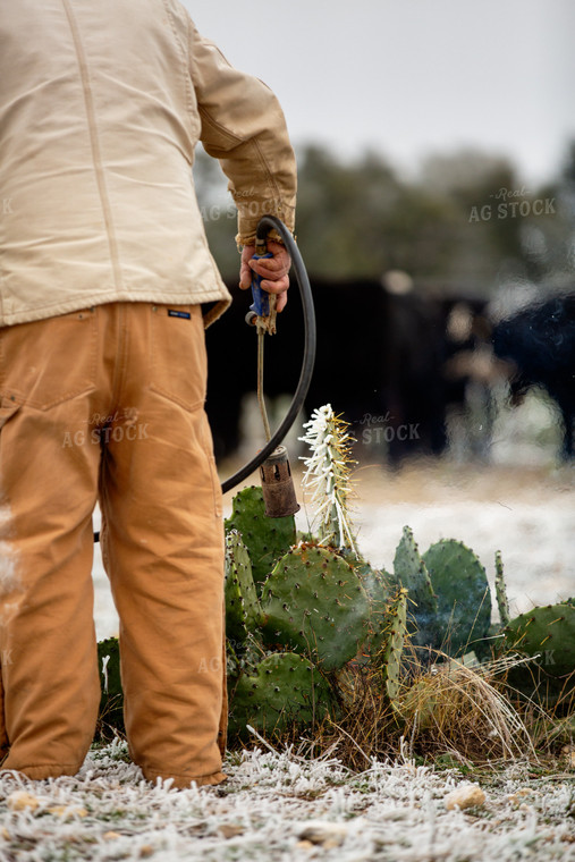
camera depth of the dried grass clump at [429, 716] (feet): 7.3
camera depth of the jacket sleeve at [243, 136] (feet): 6.9
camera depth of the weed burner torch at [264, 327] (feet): 7.5
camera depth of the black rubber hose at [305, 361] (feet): 7.0
